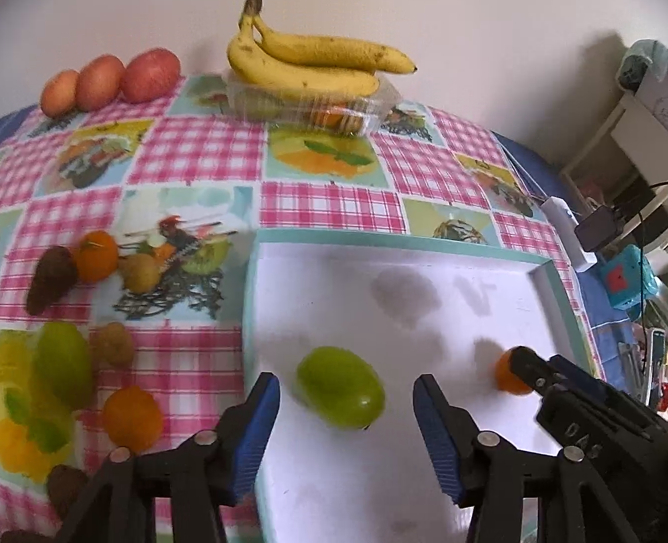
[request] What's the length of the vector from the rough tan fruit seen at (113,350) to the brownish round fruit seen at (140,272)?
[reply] 5.2 centimeters
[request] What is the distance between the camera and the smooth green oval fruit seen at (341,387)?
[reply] 14.3 centimeters
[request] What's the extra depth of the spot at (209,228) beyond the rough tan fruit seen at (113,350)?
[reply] 7.8 centimeters
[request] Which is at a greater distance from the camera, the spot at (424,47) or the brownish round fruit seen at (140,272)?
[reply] the spot at (424,47)
